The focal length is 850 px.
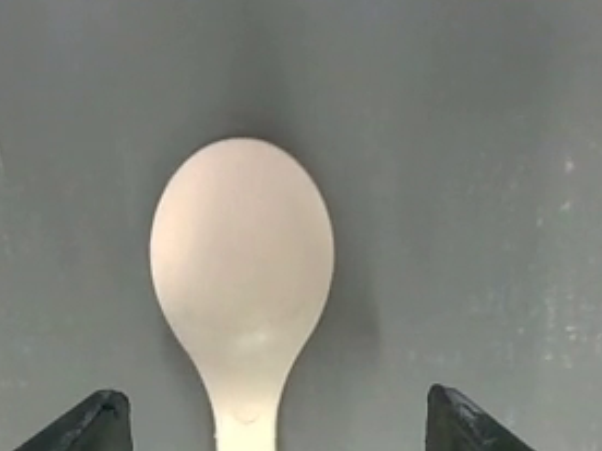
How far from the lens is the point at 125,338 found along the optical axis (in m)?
0.164

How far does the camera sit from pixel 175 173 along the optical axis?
0.512 feet

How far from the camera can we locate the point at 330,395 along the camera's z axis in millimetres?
169

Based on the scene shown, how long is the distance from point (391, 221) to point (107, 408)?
0.063 m

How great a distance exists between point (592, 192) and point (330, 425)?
68mm

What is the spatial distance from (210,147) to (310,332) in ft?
0.132

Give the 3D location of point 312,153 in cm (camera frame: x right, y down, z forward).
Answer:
(0.2, -1.3, 15.7)

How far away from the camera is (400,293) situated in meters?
0.164

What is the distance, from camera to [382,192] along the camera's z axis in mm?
159

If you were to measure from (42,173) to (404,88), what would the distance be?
67mm

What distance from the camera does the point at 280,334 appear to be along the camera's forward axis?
16.0cm

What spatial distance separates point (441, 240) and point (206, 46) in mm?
56

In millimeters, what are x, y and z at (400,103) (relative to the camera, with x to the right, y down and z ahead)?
(18, -21, 155)

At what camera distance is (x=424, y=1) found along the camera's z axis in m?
0.151

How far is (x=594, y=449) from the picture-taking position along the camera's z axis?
6.90 inches

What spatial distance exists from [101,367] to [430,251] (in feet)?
0.222

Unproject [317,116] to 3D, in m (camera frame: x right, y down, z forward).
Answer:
(0.003, -0.019, 0.155)

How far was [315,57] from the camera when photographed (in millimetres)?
153
